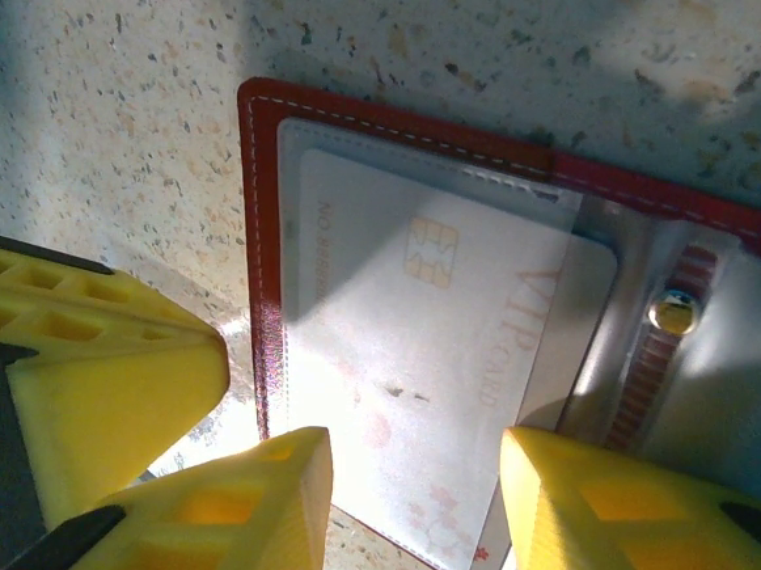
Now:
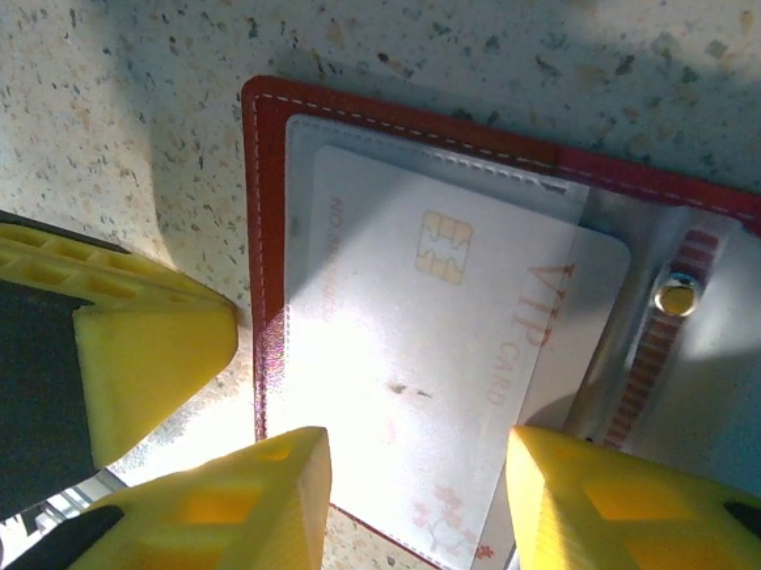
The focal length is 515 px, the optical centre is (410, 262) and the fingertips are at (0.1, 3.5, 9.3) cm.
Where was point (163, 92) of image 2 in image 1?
[209, 100]
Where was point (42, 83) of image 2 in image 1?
[88, 89]
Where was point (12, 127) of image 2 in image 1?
[58, 133]
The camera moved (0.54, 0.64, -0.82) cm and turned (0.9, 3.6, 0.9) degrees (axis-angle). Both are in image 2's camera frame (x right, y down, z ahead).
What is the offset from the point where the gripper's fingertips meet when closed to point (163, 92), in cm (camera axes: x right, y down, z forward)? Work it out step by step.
In image 1: (209, 100)
Lens distortion: small, but there's too little parallax to triangulate reliably
Estimated depth ≈ 11.6 cm
Right of the camera = (x - centre x) * depth / focal length = (163 - 410) * 11.6 / 515 = -5.6 cm
Down from the camera = (y - centre y) * depth / focal length = (92 - 262) * 11.6 / 515 = -3.8 cm
From the fingertips = (right, down, depth) - fingertips = (-5.6, -3.8, 11.6) - (0.1, 3.5, 9.3) = (-5.7, -7.3, 2.3) cm
Would the fingertips close on that exact spot? no
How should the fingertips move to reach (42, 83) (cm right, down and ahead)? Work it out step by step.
In image 1: (88, 89)
Lens distortion: small
Without the rotation = (88, 89) rotated by (-0.9, -3.6, -0.9) degrees = (40, 96)
Parallax in y = 96 - 83 = 13 px
Pixels from centre = 96 - 262 = -166 px
Depth = (focal length * move down - pixels from centre * move ahead) / parallax = (515 * 0.64 - (-166) * (-0.82)) / 13 = (329.6 - 136.12) / 13 = 193.48 / 13 = 14.9 cm
Right of the camera ≈ -10.8 cm
Down from the camera ≈ -5.3 cm
From the fingertips = (right, down, depth) - fingertips = (-10.8, -5.3, 14.9) - (0.1, 3.5, 9.3) = (-10.9, -8.8, 5.6) cm
Would the fingertips close on that exact spot? no
